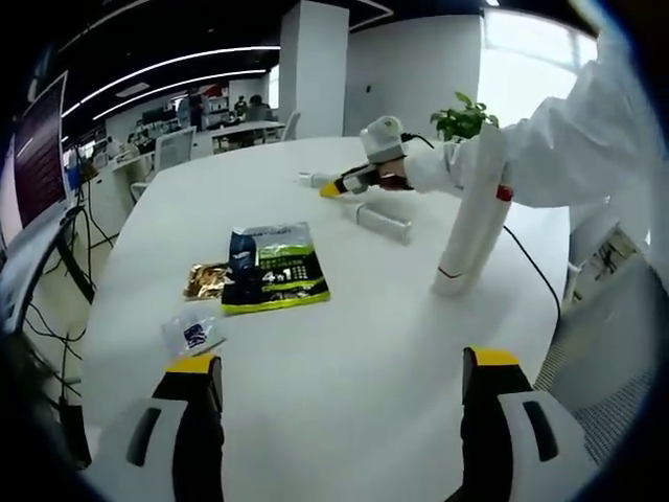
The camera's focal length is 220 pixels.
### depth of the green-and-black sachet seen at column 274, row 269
~10.1 inches

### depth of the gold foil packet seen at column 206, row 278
~9.4 inches

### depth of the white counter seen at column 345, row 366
~6.7 inches

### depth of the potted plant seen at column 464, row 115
~29.9 inches

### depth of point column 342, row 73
~93.0 inches

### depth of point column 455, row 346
~7.2 inches

